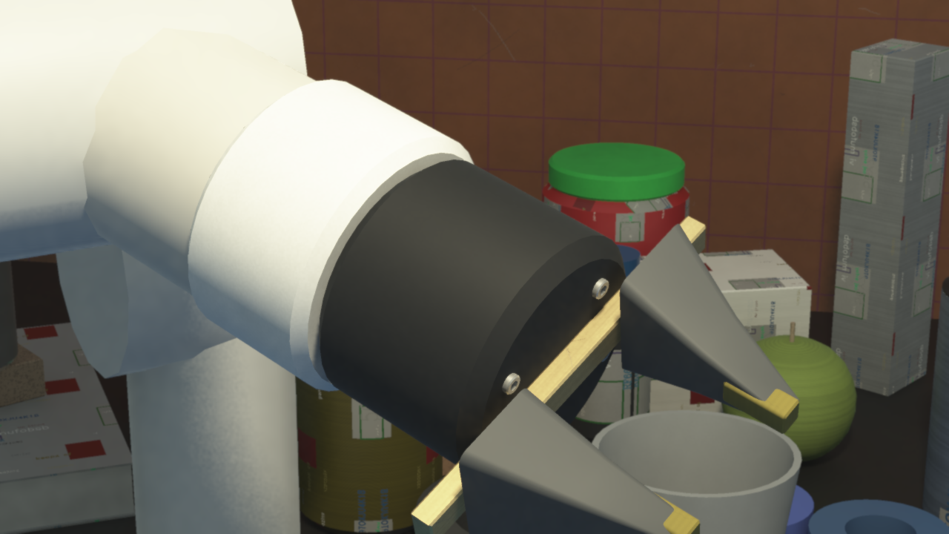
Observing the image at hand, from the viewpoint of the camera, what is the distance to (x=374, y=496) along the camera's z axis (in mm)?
848

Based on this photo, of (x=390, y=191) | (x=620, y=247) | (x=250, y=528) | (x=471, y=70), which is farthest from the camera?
(x=471, y=70)

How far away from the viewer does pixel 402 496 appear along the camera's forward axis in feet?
2.796

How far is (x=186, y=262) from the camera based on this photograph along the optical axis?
0.455m

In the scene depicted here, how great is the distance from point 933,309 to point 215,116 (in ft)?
2.910

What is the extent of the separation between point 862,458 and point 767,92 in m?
0.351

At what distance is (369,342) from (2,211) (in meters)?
0.108

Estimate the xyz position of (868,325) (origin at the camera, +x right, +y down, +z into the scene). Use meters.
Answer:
(0.220, 0.033, 1.021)

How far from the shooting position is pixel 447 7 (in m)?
1.245

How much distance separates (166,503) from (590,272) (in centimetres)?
31.6

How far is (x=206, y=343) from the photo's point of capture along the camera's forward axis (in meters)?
0.663

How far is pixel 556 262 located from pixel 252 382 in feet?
0.939

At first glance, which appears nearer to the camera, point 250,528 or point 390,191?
point 390,191

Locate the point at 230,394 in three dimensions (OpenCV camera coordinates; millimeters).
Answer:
(-90, 47, 675)

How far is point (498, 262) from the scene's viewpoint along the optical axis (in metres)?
0.412

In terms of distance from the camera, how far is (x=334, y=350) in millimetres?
431

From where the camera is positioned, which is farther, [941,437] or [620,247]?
[620,247]

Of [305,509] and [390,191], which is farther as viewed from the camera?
[305,509]

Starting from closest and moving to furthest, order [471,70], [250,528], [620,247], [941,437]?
[250,528] < [941,437] < [620,247] < [471,70]

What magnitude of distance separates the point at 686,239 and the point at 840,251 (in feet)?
1.991

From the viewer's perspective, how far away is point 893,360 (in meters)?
1.018

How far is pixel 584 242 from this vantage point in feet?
1.382

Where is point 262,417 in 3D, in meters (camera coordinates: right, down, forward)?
(-0.079, 0.057, 0.685)
